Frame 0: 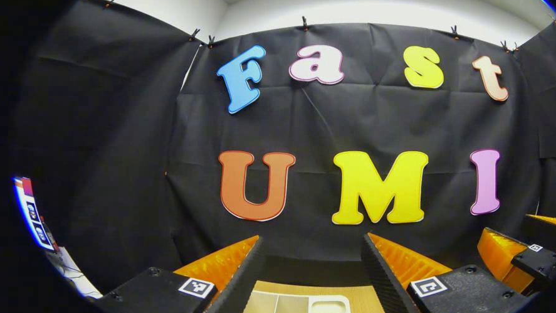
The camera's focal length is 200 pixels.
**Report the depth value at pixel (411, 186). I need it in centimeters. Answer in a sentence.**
It's about 52.3 centimeters away.

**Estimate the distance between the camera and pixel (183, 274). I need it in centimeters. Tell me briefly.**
Looks like 7.9 centimeters.

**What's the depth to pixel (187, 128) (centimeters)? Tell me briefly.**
Estimated at 75.4 centimeters.

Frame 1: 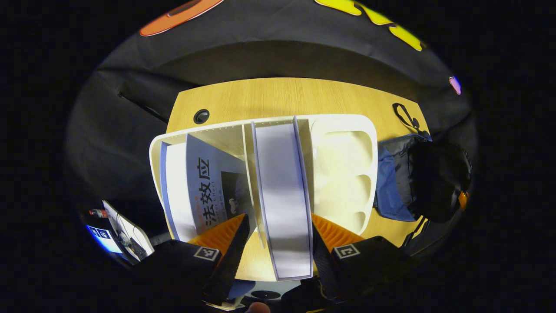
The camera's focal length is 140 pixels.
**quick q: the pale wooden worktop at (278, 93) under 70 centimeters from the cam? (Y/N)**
Y.

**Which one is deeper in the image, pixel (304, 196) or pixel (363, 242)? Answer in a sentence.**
I think pixel (304, 196).

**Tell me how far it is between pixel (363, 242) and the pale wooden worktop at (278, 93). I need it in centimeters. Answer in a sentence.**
My estimate is 41.2 centimeters.

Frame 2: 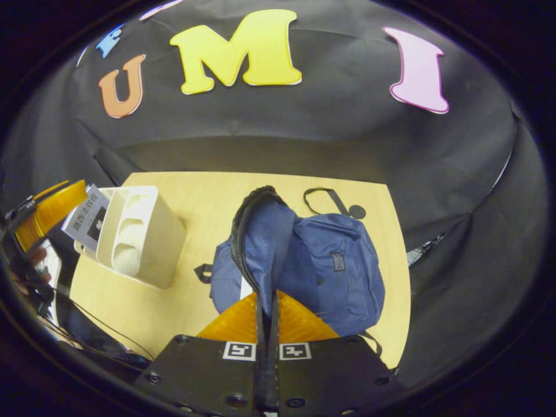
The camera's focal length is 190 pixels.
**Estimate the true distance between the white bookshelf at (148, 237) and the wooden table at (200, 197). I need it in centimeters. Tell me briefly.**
About 33.5 centimeters.

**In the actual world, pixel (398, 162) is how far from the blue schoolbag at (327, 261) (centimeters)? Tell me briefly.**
Around 45.2 centimeters, point to point.

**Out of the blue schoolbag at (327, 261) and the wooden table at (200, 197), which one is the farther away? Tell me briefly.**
Probably the wooden table.

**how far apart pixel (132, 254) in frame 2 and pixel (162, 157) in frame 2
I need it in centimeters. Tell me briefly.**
Just about 54.3 centimeters.

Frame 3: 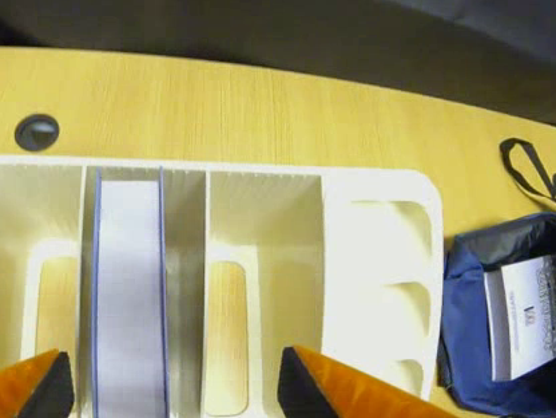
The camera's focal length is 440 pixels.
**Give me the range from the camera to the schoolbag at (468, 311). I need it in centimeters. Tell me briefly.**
Looks like 46.5 centimeters.

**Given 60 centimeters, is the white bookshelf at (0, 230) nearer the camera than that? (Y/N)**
Y.

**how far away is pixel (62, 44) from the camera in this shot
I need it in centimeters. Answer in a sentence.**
Its depth is about 45.6 centimeters.

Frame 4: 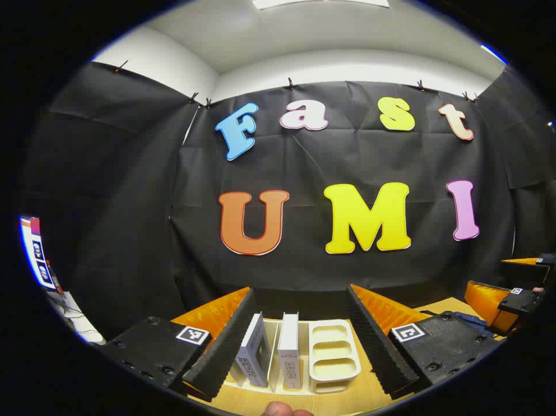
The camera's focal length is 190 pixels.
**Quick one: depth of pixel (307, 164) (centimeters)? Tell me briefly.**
Around 67.3 centimeters.

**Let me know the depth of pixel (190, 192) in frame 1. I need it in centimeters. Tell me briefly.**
9.1 centimeters from the camera.

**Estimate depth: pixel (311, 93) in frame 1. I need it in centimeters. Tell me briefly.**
About 36.3 centimeters.

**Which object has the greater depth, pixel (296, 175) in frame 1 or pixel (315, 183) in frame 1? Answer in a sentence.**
Pixel (315, 183) in frame 1, it's more distant.

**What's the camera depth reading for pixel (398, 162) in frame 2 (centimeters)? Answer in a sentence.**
The depth is 53.4 centimeters.

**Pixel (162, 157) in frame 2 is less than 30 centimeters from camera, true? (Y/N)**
N.

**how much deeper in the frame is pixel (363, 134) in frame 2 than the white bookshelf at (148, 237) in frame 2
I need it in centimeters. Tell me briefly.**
Estimated 14.0 centimeters.

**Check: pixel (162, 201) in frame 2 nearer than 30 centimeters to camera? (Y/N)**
N.

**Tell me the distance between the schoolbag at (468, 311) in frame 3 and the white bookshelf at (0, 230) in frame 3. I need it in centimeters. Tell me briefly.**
Looks like 49.8 centimeters.

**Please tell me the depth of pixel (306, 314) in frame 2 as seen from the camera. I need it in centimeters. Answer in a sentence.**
The camera is 9.9 centimeters from pixel (306, 314) in frame 2.

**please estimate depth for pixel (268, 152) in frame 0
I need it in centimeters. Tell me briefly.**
About 68.1 centimeters.

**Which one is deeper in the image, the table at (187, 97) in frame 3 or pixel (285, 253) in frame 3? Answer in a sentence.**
The table at (187, 97) in frame 3 is further.

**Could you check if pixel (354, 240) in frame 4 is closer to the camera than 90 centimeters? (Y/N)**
Y.

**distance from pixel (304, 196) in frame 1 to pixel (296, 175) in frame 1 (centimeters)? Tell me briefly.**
Around 2.1 centimeters, point to point.

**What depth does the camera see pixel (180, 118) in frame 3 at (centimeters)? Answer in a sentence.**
The camera is 47.4 centimeters from pixel (180, 118) in frame 3.

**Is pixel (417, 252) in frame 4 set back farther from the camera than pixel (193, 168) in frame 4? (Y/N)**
N.

